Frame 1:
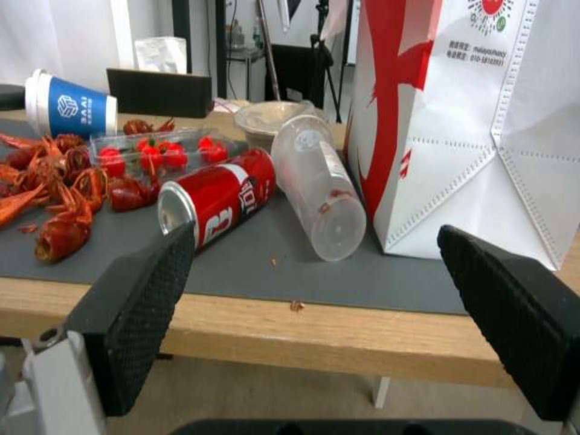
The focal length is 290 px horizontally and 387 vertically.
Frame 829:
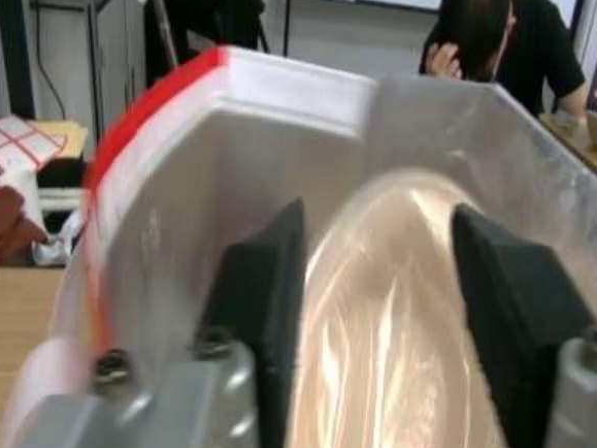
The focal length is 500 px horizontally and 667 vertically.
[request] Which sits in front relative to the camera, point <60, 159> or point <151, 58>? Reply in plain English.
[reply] Weighing point <60, 159> against point <151, 58> for camera distance, the nearer is point <60, 159>.
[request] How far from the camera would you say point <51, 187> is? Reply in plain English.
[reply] From where the picture was taken, point <51, 187> is about 1.110 m away.
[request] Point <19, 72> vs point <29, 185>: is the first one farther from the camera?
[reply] yes
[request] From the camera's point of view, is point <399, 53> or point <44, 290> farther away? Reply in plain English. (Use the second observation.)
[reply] Of point <44, 290> and point <399, 53>, the one sitting further away is point <399, 53>.
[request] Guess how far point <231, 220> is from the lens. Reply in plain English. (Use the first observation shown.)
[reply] The photo places point <231, 220> at a depth of 0.316 m.
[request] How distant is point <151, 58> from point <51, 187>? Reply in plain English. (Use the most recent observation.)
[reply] Between point <51, 187> and point <151, 58>, the distance is 1.726 m.
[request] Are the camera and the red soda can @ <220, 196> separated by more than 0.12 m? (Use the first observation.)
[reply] yes
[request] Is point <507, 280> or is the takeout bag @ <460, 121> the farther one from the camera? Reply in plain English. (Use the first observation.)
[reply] Ranking point <507, 280> and the takeout bag @ <460, 121> by depth, the farther comes out as the takeout bag @ <460, 121>.
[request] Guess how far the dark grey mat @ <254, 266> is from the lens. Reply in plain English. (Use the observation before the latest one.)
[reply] The scene depth at the dark grey mat @ <254, 266> is 0.286 m.
